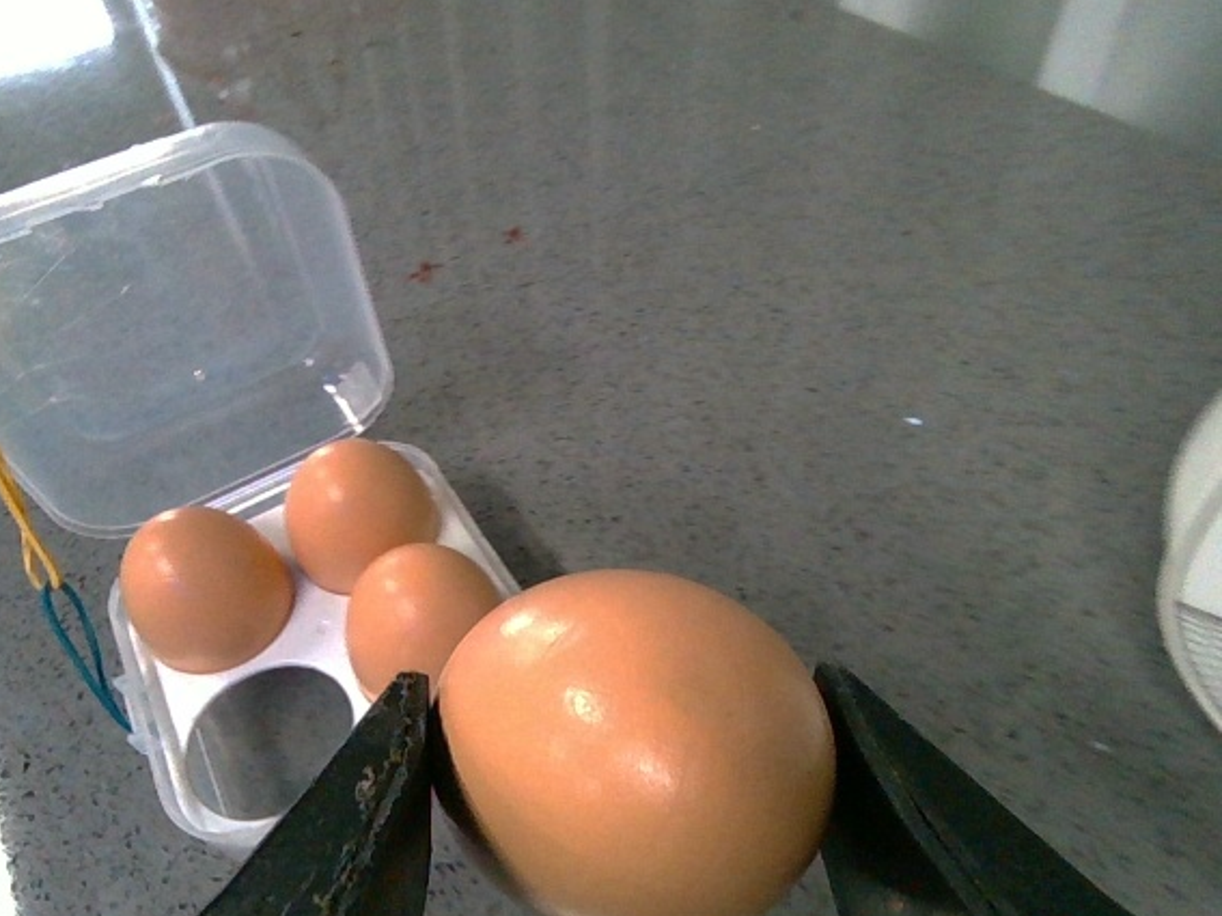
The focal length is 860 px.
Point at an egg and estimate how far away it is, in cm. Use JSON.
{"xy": [641, 738], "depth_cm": 8.0}
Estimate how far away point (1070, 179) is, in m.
0.388
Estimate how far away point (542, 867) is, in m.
0.082
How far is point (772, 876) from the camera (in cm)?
8.0
